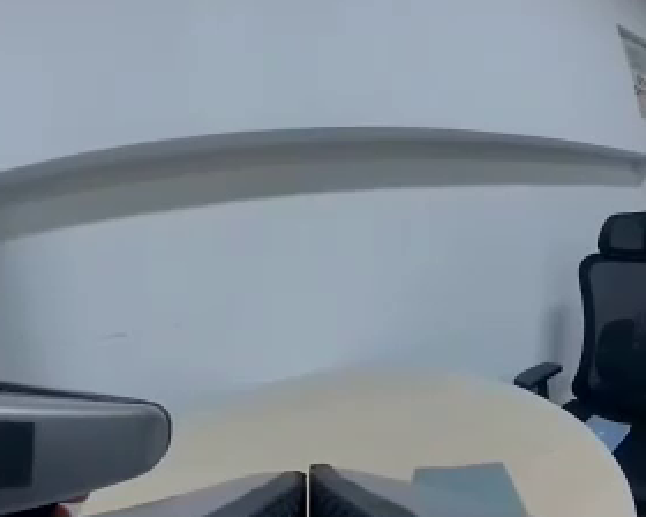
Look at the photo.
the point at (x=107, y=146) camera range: 98.3 centimetres
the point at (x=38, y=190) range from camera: 102.9 centimetres
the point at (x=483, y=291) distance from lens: 152.5 centimetres
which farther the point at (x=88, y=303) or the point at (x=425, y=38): The point at (x=425, y=38)
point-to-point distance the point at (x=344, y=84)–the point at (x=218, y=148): 50.8 centimetres
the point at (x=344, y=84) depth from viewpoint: 119.9 centimetres
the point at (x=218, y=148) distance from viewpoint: 117.5 centimetres
